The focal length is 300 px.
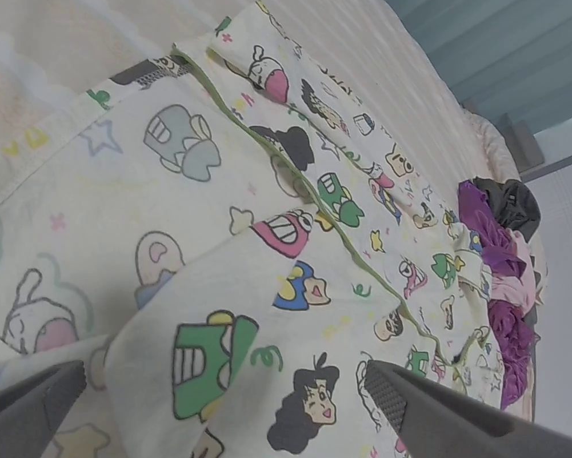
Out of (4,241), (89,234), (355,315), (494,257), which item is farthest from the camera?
(494,257)

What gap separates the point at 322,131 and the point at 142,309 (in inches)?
7.68

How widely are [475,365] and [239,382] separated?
368 mm

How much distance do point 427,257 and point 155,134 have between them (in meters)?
0.301

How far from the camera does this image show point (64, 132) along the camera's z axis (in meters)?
0.108

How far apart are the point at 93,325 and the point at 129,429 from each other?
4.4 cm

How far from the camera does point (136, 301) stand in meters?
0.110

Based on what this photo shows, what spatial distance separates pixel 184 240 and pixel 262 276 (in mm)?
46

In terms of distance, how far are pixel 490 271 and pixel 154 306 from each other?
49.5 cm

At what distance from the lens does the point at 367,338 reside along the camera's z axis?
21.0 cm

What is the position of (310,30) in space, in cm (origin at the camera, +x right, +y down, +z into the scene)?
(3.9, -25.0, 33.8)

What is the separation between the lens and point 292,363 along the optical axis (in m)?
0.160

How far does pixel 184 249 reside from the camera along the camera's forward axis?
133mm

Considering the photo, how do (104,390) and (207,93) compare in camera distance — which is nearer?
(104,390)

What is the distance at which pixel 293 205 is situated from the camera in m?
0.196

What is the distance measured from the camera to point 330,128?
241mm

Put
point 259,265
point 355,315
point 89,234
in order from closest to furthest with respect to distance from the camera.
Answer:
point 89,234 → point 259,265 → point 355,315

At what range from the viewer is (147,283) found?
0.380 ft

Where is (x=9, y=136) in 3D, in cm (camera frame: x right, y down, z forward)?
(-11.9, -4.1, 9.2)

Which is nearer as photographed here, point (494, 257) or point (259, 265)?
point (259, 265)

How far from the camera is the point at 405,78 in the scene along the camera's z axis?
0.584 m

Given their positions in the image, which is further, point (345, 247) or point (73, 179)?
point (345, 247)

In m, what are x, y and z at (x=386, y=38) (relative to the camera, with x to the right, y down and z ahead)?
(0.250, -0.438, 0.623)
